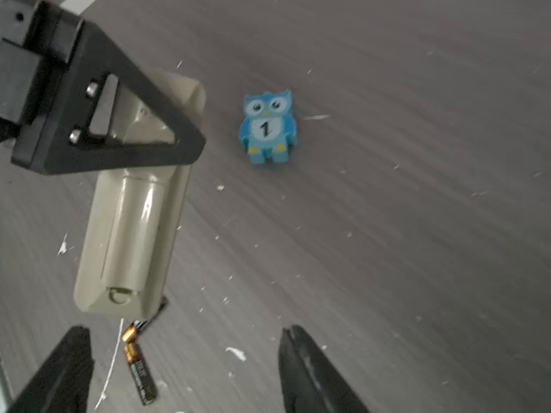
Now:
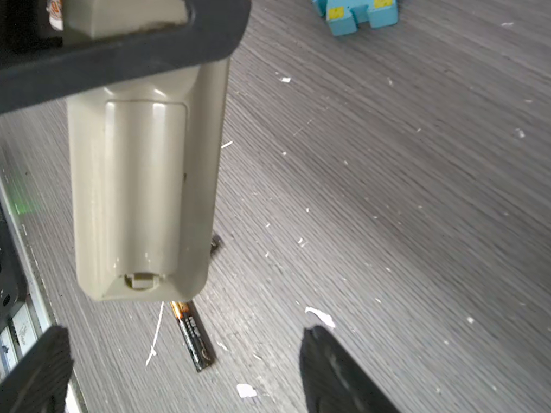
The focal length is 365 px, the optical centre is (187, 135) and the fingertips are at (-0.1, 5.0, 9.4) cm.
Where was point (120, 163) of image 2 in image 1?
[123, 215]
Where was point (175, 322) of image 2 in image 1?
[127, 366]
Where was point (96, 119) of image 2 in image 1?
[115, 186]
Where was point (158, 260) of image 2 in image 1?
[134, 280]
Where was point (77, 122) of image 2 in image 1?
[103, 186]
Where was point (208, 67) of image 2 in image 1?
[180, 167]
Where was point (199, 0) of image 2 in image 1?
[181, 135]
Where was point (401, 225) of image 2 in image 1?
[287, 288]
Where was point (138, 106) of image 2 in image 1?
[140, 182]
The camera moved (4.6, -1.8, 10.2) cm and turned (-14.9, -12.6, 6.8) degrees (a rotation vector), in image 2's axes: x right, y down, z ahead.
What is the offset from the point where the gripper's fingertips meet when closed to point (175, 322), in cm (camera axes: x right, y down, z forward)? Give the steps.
Same point in image 1: (127, 366)
Lens distortion: small
With the camera's turn undone = (127, 366) rotated by (14.9, 12.6, -6.8) degrees = (230, 249)
Disparity in y = 249 - 322 = -73 px
Pixels from centre = 249 - 135 = 114 px
Depth = (focal length × move down - pixels from centre × move ahead) / disparity = (365 × (-1.8) - 114 × 10.2) / (-73) = (-657 - 1162.8) / (-73) = -1819.8 / (-73) = 24.9 cm
Right of the camera ≈ -0.7 cm
Down from the camera ≈ 12.0 cm
From the fingertips = (right, down, depth) - fingertips = (-0.7, 12.0, 24.9) - (-0.1, 5.0, 9.4) = (-0.6, 7.0, 15.5) cm
Is that point where the fingertips would close? no
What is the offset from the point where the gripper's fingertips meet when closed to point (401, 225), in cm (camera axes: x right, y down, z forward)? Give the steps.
Same point in image 1: (287, 288)
Lens distortion: small, but non-square pixels can throw off triangulation
Depth by eye ≈ 18.7 cm
Right of the camera ≈ 11.1 cm
Down from the camera ≈ 4.4 cm
From the fingertips = (right, down, depth) - fingertips = (11.1, 4.4, 18.7) - (-0.1, 5.0, 9.4) = (11.2, -0.6, 9.3) cm
Is that point where the fingertips would close? no
